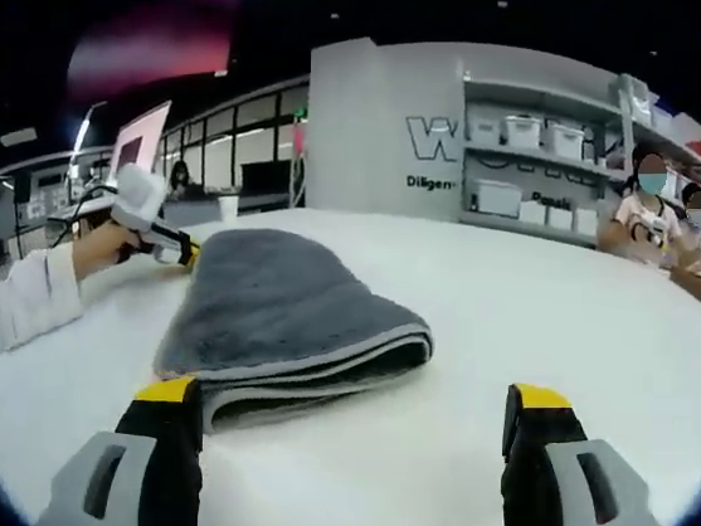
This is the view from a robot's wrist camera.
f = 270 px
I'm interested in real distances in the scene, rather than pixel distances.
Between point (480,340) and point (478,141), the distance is 214 cm.
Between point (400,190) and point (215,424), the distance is 276 cm.
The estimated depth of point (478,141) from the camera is 183 cm.
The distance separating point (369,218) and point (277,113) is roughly 368 cm.
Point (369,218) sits 96 cm from the camera.
